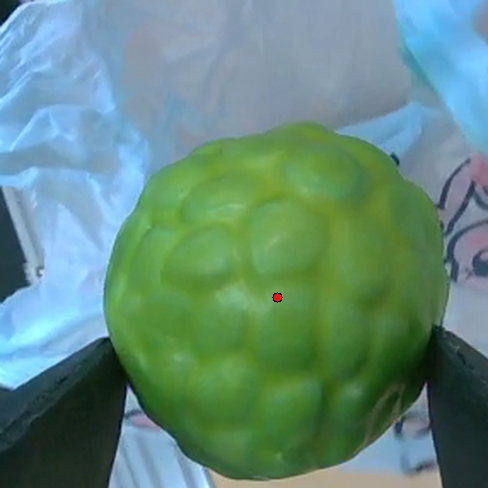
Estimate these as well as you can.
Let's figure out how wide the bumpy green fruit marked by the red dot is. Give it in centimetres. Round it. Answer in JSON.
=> {"value_cm": 7}
